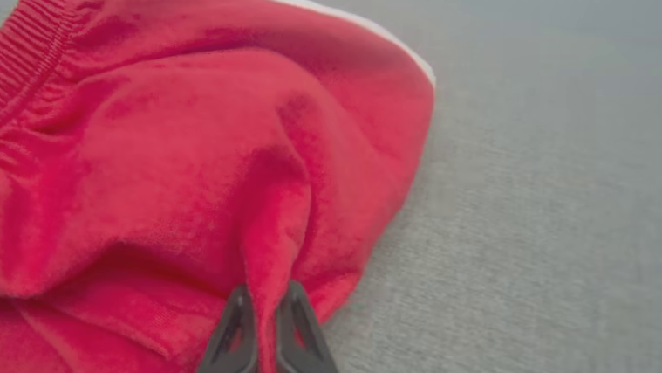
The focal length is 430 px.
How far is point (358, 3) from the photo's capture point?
0.312m

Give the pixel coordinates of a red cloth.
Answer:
[94,170]

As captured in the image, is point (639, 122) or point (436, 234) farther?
point (639, 122)

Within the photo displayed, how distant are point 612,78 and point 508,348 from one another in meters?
0.195

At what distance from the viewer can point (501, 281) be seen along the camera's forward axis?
14.3 cm

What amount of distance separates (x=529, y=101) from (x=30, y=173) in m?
0.218

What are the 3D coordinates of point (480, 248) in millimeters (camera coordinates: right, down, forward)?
(49, 21, 153)

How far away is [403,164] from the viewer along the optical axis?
15.4 cm

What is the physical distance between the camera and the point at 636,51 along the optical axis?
11.61 inches

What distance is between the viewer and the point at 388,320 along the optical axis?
0.424 ft

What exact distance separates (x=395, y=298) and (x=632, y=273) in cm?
7.8

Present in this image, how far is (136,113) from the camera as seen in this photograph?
119mm

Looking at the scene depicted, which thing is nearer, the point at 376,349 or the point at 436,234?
the point at 376,349

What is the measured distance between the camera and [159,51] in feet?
0.473

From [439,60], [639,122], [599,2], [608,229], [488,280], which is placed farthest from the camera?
[599,2]

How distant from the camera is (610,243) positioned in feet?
0.525

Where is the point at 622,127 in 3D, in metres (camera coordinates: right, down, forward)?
(0.130, -0.025, 0.221)

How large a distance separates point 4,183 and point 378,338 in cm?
11.7
